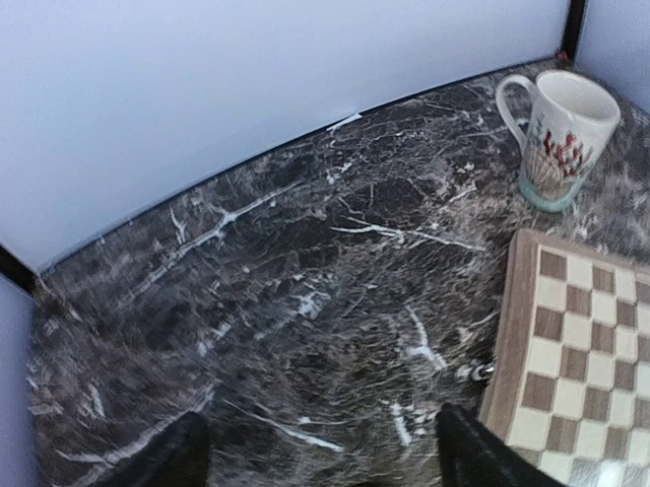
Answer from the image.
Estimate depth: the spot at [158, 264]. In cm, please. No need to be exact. 41
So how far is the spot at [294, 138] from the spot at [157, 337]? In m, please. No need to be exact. 0.35
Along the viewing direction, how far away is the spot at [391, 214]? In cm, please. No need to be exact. 38
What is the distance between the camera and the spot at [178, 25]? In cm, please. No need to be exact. 33
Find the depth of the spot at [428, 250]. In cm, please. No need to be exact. 35
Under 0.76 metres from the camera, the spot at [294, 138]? Yes
